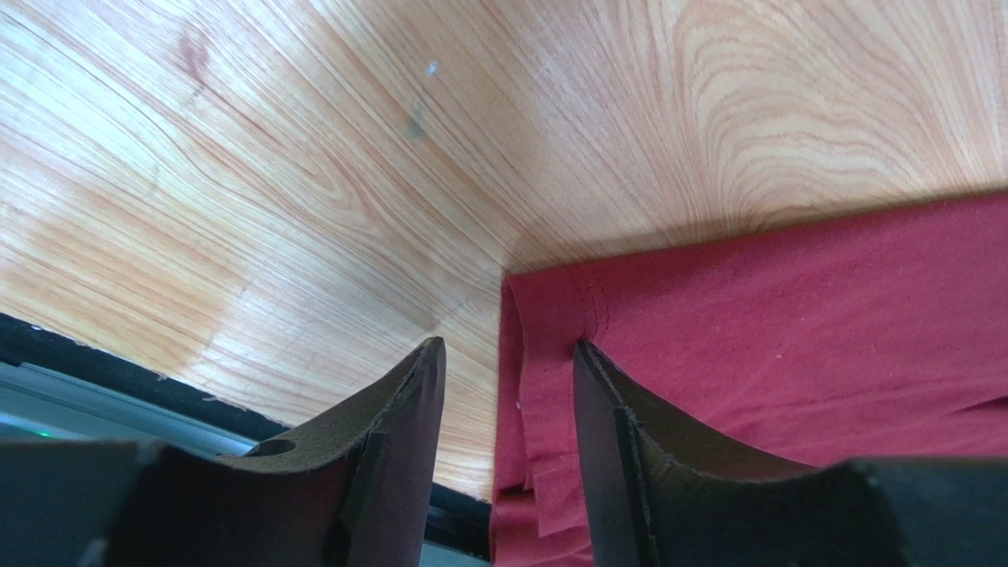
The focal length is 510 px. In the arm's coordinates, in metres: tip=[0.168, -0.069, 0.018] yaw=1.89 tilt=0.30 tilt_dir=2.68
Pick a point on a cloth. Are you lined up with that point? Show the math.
Cloth: pixel (813, 333)
Where the gripper would land: (500, 323)
Error right in the picture ≈ 0.115 m
Error up in the picture ≈ -0.020 m
Picture right, in the arm's axes = (cos(yaw), sin(yaw)) = (cos(1.89), sin(1.89)) = (-0.314, 0.949)
Picture up, in the arm's axes = (-sin(yaw), cos(yaw)) = (-0.949, -0.314)
Move = error right × picture right + error up × picture up = 0.115 × (-0.314, 0.949) + (-0.020) × (-0.949, -0.314) = (-0.017, 0.115) m
New position = tip + move = (0.168, -0.069) + (-0.017, 0.115) = (0.151, 0.046) m
Distance to move = √((-0.017)² + 0.115²) = 0.116 m
Lined up (within 0.02 m)? 0.116 ≥ 0.02, so no
